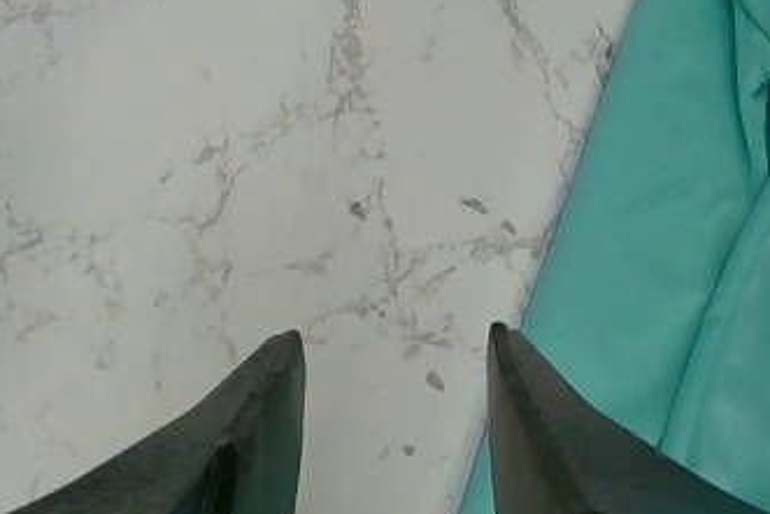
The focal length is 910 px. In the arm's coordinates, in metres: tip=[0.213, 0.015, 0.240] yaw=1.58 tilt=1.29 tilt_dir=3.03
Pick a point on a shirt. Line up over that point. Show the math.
Shirt: at (633, 273)
Where the gripper would land: (165, 498)
Error right in the image ≈ 0.226 m
Error up in the image ≈ 0.122 m
Image right, in the arm's axes = (cos(yaw), sin(yaw)) = (cos(1.58), sin(1.58)) = (-0.009, 1.000)
Image up, in the arm's axes = (-sin(yaw), cos(yaw)) = (-1.000, -0.009)
Move = error right × image right + error up × image up = 0.226 × (-0.009, 1.000) + 0.122 × (-1.000, -0.009) = (-0.124, 0.225) m
Goal = tip + move = (0.213, 0.015) + (-0.124, 0.225) = (0.089, 0.240) m
Distance to move = √((-0.124)² + 0.225²) = 0.257 m
Lined up to begin with (within 0.02 m)? 0.257 ≥ 0.02, so no
